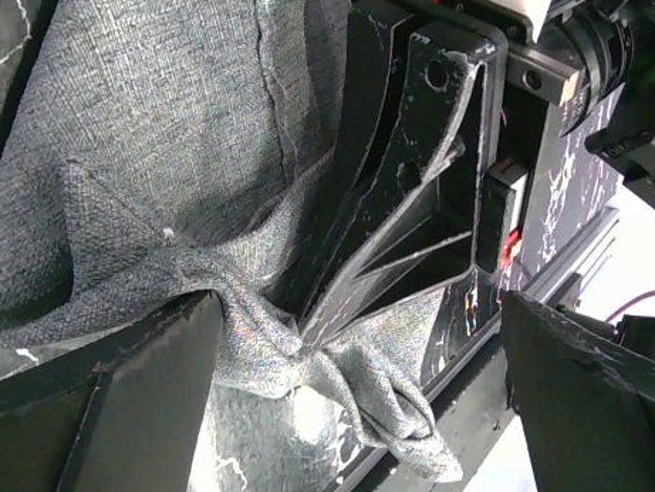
| estimated depth of the point at (348, 31) | 0.17m |
| sensor-to-point at (463, 91) distance | 0.15m |
| dist the point at (439, 350) to the point at (654, 103) | 0.22m |
| depth at the point at (638, 214) | 0.77m |
| viewer distance to the point at (439, 350) | 0.38m |
| the point at (350, 87) depth estimate | 0.18m |
| closest to lens, the point at (580, 347) or the point at (654, 103) | the point at (580, 347) |
| real distance the point at (638, 214) to the point at (348, 31) | 0.75m |
